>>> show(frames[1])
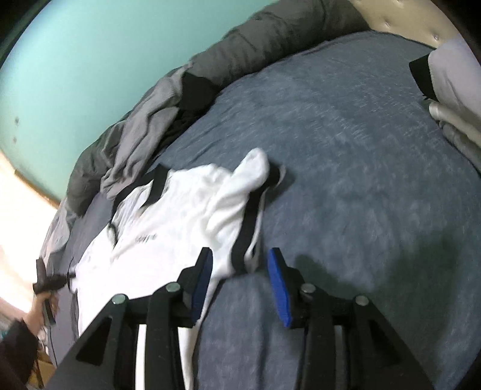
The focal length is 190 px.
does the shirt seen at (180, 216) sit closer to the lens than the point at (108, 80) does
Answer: yes
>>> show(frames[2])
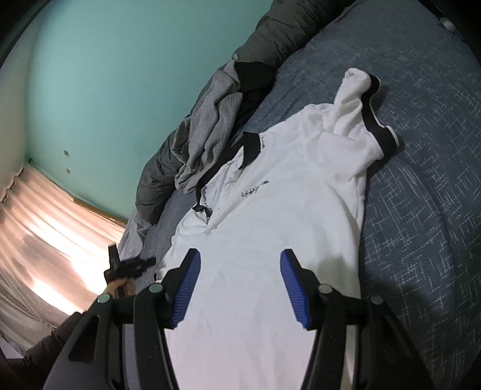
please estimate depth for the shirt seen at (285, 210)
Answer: roughly 21.4 centimeters
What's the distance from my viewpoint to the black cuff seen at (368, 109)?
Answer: roughly 15.4 centimeters
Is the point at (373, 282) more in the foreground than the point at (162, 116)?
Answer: yes
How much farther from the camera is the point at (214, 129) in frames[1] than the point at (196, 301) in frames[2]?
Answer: 11.0 centimeters
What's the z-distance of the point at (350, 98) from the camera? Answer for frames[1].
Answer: roughly 21.9 centimeters
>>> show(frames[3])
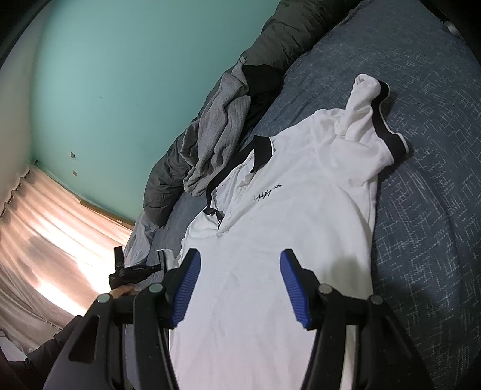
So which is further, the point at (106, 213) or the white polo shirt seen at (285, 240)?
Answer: the point at (106, 213)
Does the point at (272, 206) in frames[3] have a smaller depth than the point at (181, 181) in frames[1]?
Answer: yes
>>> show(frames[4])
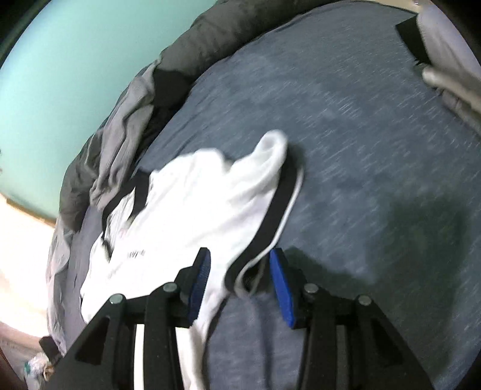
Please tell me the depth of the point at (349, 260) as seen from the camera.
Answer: roughly 10.6 centimeters
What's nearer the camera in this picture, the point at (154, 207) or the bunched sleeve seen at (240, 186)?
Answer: the bunched sleeve seen at (240, 186)
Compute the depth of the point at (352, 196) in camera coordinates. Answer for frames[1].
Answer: roughly 14.9 centimeters
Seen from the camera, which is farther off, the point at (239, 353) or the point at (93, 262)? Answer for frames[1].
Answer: the point at (93, 262)
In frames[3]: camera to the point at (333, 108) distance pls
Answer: roughly 24.9 centimeters
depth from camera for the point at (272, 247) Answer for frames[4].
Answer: roughly 14.6 centimeters
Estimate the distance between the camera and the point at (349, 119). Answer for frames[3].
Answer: roughly 16.8 centimeters
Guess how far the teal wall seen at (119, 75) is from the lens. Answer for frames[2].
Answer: roughly 75.9 centimeters
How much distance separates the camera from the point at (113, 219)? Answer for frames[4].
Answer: roughly 39.3 centimeters
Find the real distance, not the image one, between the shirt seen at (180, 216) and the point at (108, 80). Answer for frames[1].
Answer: roughly 106.9 centimeters
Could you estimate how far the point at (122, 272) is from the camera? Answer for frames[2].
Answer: roughly 41.0 centimeters
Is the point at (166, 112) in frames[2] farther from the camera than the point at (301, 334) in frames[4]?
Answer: yes
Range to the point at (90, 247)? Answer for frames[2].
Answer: roughly 148.5 centimeters
